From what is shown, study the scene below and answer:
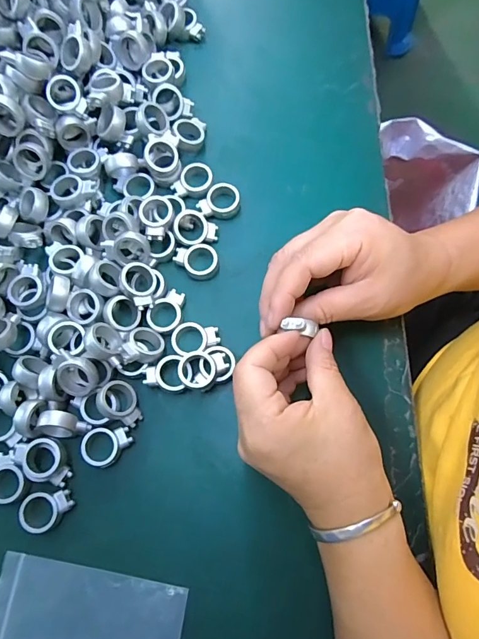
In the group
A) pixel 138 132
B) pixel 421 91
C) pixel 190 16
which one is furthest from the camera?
pixel 421 91

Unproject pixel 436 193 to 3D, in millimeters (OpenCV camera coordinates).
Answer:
(331, -206, 705)

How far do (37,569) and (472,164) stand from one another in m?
0.683

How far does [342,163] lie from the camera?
13.39 inches

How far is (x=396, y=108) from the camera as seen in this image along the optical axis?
3.984 feet

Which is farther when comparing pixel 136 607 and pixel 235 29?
pixel 235 29

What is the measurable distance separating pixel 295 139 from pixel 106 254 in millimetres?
187

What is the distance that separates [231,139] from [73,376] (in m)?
0.231

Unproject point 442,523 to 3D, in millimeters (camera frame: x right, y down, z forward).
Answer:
(111, 114, 212)

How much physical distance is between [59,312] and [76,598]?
19.1 cm

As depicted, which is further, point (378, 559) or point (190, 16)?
point (190, 16)

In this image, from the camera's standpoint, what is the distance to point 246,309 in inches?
12.10

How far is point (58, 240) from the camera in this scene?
315 mm

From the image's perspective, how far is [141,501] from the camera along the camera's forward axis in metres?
0.260

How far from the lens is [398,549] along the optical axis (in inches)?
7.64

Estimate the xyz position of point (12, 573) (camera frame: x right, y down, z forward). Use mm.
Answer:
(-150, 169, 244)

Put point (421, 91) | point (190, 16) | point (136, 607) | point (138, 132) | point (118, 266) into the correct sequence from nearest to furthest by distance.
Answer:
point (136, 607) → point (118, 266) → point (138, 132) → point (190, 16) → point (421, 91)

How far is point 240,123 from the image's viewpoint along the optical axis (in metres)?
0.356

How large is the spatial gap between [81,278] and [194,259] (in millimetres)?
84

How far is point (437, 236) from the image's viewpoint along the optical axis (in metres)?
0.267

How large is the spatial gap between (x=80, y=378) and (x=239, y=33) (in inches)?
13.34

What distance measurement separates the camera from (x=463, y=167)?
2.014ft

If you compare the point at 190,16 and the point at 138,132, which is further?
the point at 190,16
